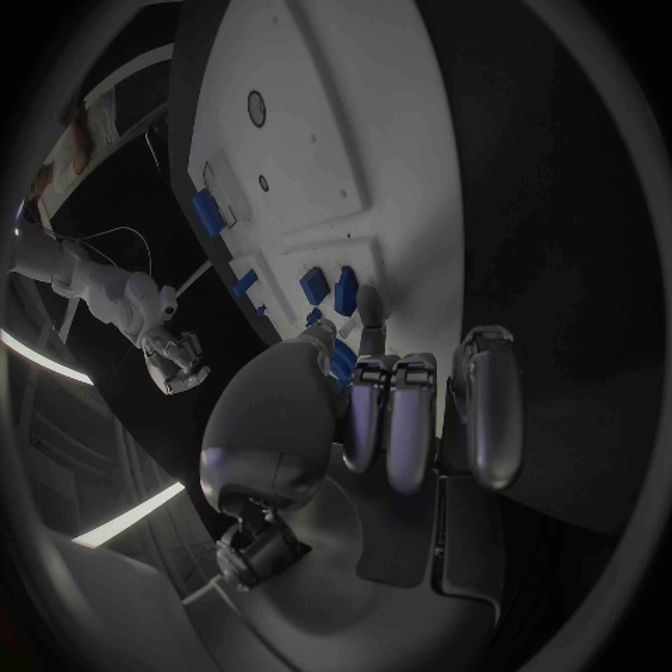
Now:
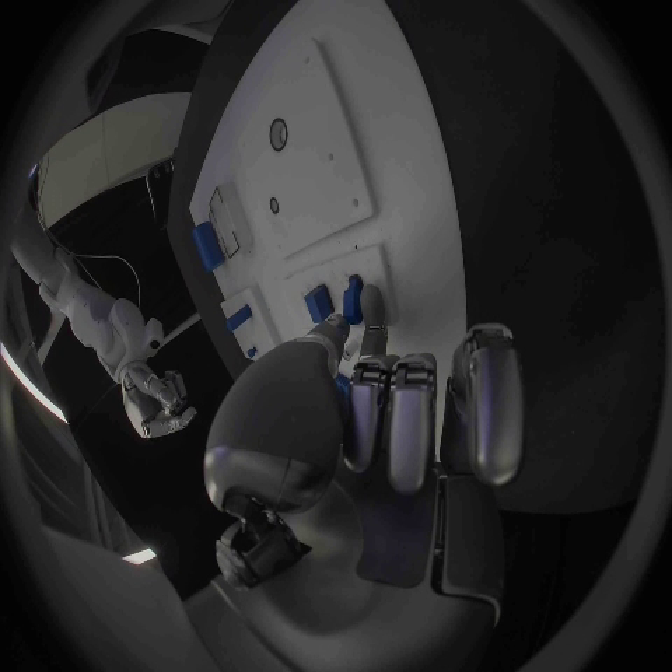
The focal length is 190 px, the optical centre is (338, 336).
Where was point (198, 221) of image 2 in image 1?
[197, 187]
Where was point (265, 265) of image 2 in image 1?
[264, 235]
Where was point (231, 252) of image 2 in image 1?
[230, 224]
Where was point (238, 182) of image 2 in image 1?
[228, 153]
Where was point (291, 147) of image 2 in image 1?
[271, 125]
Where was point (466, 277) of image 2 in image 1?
[467, 288]
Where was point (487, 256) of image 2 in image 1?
[494, 274]
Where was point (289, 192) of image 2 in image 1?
[275, 172]
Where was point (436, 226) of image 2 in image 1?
[436, 230]
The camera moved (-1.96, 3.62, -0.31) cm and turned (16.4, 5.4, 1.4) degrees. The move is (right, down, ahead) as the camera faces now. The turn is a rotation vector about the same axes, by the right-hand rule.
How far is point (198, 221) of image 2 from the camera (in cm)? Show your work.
In image 1: (197, 187)
Lens distortion: too large to triangulate
Depth by eye ≈ 27.7 cm
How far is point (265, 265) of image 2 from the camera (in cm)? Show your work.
In image 1: (264, 235)
Lens distortion: too large to triangulate
Depth by eye ≈ 21.8 cm
